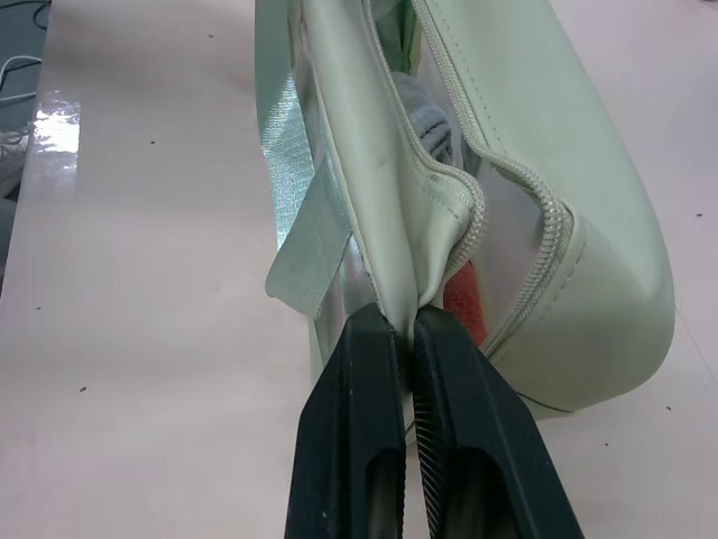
When you look at this photo, can you tell me which of the two, pixel (117, 434) or pixel (171, 249), is positioned farther away from the camera that took it?
pixel (171, 249)
Tell me the distance from the camera to pixel (408, 298). Measure in millimeters.
88
In this image, which is closer: pixel (71, 89) or pixel (229, 364)?
pixel (229, 364)
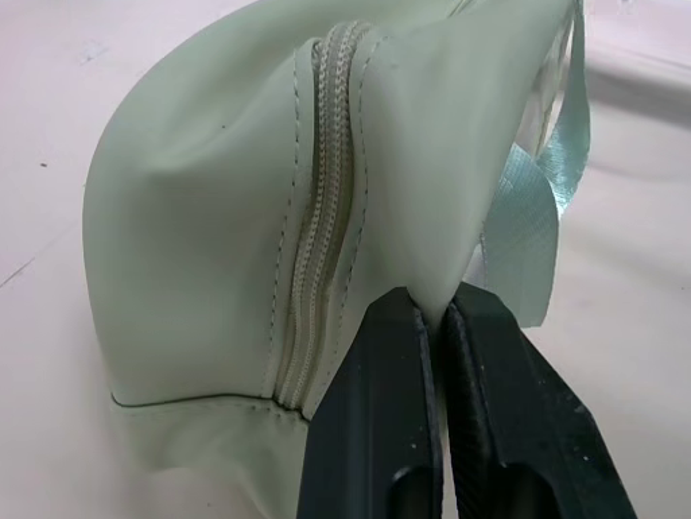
When you look at this photo, can you tell me which of the two, pixel (117, 188) or pixel (470, 169), is positioned farther away from the camera that took it?
pixel (117, 188)
Tell me the distance from the camera to pixel (198, 174). Measure in millimeters.
104
In this image, which is closer: pixel (297, 368) or pixel (651, 312)?
pixel (297, 368)
